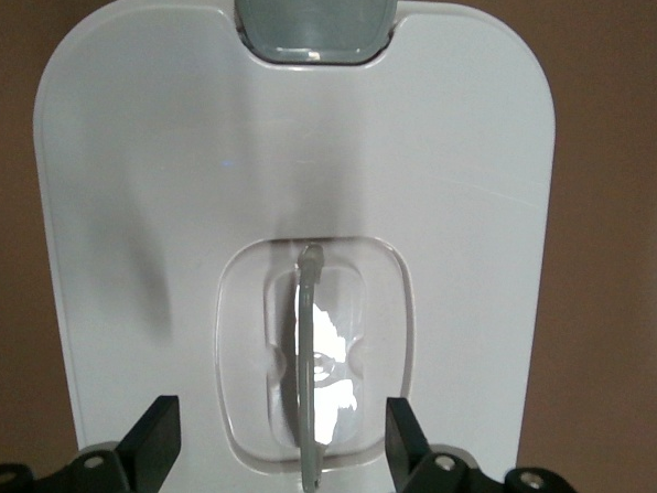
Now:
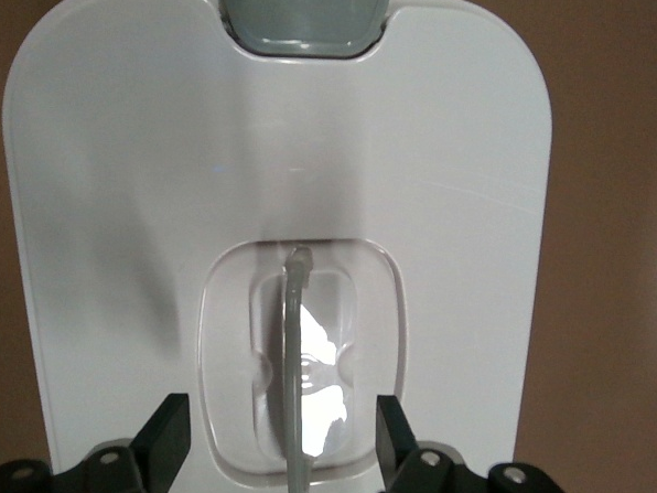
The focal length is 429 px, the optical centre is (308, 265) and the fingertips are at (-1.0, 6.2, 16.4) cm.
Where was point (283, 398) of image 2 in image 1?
[297, 390]
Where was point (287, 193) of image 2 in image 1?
[298, 193]
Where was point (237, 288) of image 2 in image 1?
[252, 284]
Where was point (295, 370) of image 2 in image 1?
[308, 363]
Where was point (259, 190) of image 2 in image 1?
[272, 190]
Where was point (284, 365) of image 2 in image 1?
[298, 358]
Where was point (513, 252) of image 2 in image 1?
[517, 246]
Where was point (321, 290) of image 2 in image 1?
[332, 286]
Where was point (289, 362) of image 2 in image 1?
[302, 355]
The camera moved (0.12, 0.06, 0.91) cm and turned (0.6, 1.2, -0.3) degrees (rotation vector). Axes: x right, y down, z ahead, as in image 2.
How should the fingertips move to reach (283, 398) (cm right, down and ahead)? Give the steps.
Same point in image 1: (297, 390)
Lens distortion: small
With the camera's turn undone = (297, 390) rotated by (-0.6, -1.2, 0.3) degrees = (287, 395)
Parallax in x = 287 - 283 = 4 px, too small to triangulate
Depth ≈ 19.4 cm
Right of the camera = (x - centre x) * depth / focal length = (283 - 308) * 19.4 / 429 = -1.1 cm
Down from the camera = (y - centre y) * depth / focal length = (398 - 265) * 19.4 / 429 = 6.0 cm
Offset = (right, down, depth) - fingertips = (-1.1, 6.0, 19.4) - (-1.0, 6.2, 16.4) = (-0.1, -0.2, 3.0) cm
Between the fingers? no
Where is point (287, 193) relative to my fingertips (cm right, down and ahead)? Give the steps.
Same point in image 1: (298, 193)
Lens distortion: small
With the camera's turn undone = (298, 193) rotated by (-0.6, -1.2, 0.3) degrees = (289, 197)
Parallax in y = 197 - 193 = 4 px, too small to triangulate
Depth ≈ 18.0 cm
Right of the camera = (x - centre x) * depth / focal length = (287 - 308) * 18.0 / 429 = -0.9 cm
Down from the camera = (y - centre y) * depth / focal length = (193 - 265) * 18.0 / 429 = -3.0 cm
Offset = (right, down, depth) - fingertips = (-0.9, -3.0, 18.0) - (-1.0, 6.2, 16.4) = (0.1, -9.2, 1.6) cm
Between the fingers? no
